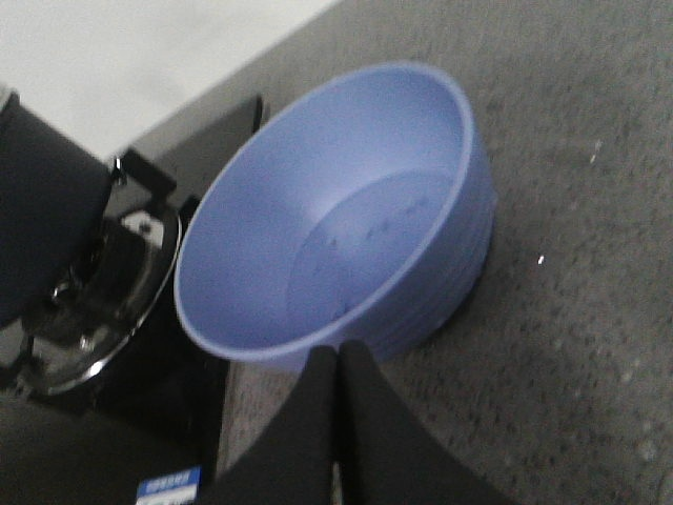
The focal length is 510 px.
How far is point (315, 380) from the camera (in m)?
0.09
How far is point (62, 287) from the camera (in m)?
0.34
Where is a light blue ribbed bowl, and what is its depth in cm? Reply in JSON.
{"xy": [337, 221], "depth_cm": 27.3}
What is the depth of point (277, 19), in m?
0.54
